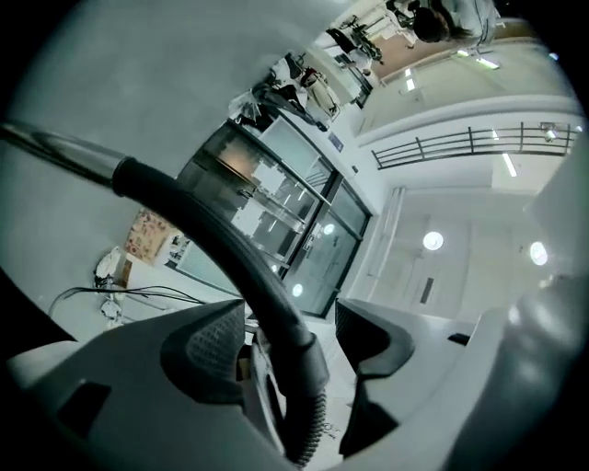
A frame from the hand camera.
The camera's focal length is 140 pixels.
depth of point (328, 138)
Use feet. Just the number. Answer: 8.7
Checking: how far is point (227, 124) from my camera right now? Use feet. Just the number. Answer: 6.3
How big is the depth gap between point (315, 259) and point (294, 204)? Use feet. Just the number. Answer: 1.6
